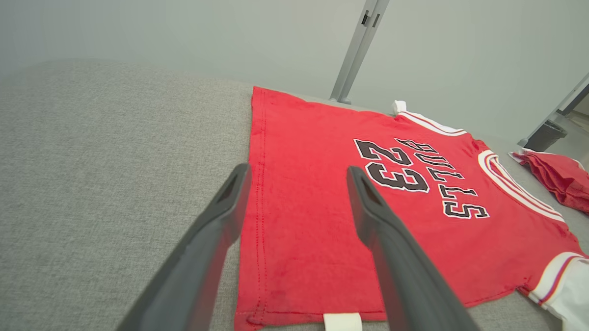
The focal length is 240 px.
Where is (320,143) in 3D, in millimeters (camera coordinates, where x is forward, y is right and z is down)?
(301, 32, -27)

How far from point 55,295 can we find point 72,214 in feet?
0.189

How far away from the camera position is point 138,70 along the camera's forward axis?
0.342 meters

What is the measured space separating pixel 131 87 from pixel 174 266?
12.81 inches

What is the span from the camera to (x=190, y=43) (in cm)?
59.2

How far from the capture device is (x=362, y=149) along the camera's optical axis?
317mm

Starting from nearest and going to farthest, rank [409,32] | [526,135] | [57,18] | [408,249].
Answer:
[408,249] → [57,18] → [409,32] → [526,135]

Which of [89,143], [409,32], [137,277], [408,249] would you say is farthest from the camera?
[409,32]

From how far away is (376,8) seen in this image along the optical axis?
0.616 m

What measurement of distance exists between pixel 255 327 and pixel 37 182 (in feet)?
0.649

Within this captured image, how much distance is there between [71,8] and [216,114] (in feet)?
1.821

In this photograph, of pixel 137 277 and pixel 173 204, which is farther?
pixel 173 204

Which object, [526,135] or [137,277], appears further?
[526,135]

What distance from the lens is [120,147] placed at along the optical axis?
0.717ft

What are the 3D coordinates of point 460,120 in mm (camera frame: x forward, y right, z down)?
(924, 645, -174)

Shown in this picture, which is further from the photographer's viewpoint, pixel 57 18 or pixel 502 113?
pixel 502 113

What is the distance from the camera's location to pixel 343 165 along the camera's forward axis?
0.921 ft

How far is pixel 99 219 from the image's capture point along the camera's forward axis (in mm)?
168

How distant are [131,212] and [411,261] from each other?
19.2 centimetres

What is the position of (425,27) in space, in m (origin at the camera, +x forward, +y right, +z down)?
(0.669, 0.375, -0.397)

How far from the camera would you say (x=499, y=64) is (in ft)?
2.556

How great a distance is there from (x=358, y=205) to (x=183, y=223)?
14.7 cm

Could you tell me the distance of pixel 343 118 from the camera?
1.247 ft
